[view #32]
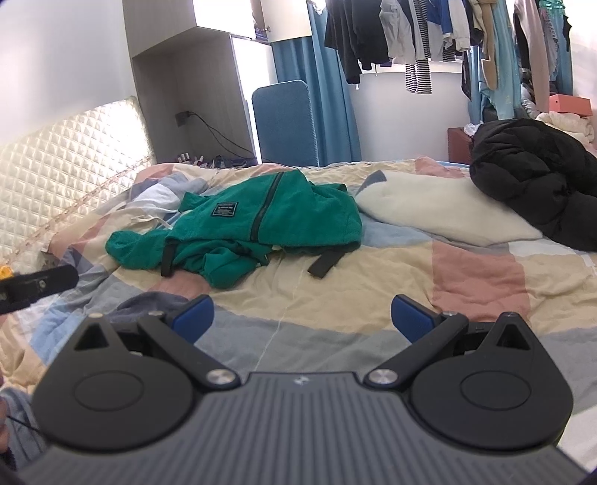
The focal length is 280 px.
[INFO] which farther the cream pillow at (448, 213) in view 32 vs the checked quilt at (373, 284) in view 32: The cream pillow.
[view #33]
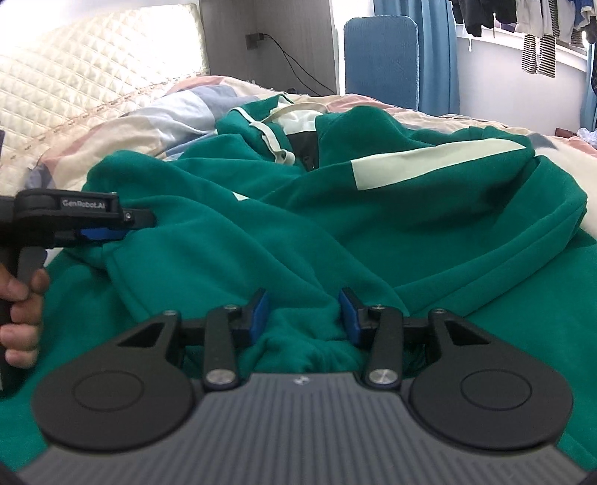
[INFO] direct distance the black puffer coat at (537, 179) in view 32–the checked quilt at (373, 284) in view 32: 451 millimetres.
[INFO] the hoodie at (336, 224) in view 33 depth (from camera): 194 millimetres.
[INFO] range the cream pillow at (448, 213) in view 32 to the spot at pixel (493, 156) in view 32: 186 millimetres.
